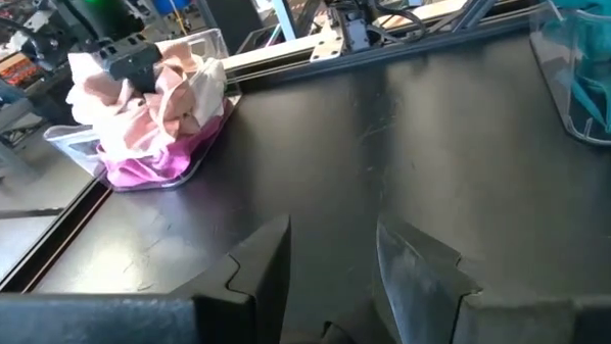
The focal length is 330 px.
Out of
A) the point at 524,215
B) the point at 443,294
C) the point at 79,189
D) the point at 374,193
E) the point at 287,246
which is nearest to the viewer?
the point at 443,294

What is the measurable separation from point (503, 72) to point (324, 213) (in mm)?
261

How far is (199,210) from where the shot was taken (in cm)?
37.2

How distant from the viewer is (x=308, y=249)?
11.04 inches

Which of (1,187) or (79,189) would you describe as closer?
(79,189)

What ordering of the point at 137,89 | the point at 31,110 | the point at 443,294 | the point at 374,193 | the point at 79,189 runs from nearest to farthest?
the point at 443,294 → the point at 374,193 → the point at 137,89 → the point at 79,189 → the point at 31,110

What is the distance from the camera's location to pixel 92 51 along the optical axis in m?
0.332

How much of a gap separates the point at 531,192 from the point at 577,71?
0.107 meters

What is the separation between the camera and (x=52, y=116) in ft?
10.095

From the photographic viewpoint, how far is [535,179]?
0.835 feet

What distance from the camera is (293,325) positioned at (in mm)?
235

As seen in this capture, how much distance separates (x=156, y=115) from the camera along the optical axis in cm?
39.6

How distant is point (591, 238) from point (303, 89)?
1.270ft

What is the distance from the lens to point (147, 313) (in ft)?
0.116

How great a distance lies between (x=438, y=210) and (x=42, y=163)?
13.009 feet

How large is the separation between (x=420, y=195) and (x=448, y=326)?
229mm

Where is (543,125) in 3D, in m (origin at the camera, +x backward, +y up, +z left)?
(-0.292, 0.042, -0.213)

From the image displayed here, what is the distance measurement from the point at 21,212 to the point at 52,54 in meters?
2.964

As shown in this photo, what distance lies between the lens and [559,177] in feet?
0.814

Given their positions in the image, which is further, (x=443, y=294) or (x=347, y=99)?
(x=347, y=99)

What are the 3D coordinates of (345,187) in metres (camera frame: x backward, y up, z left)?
(-0.320, -0.015, -0.039)

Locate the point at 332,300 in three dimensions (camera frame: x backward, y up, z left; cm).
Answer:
(-23.9, -9.3, -2.0)
